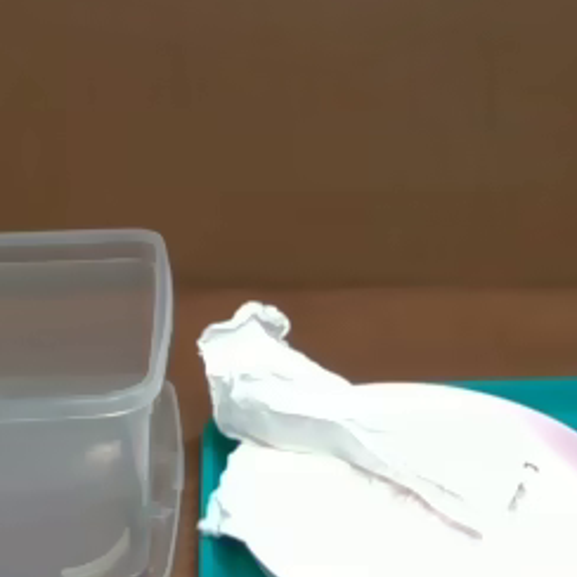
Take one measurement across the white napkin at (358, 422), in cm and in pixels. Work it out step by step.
Actual size ~ 15.2 cm
Edges: (216, 422), (493, 422)
Apparent size = 493 - 216 = 277 px
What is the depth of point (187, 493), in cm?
39.3
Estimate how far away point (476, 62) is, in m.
0.532
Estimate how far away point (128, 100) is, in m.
0.553
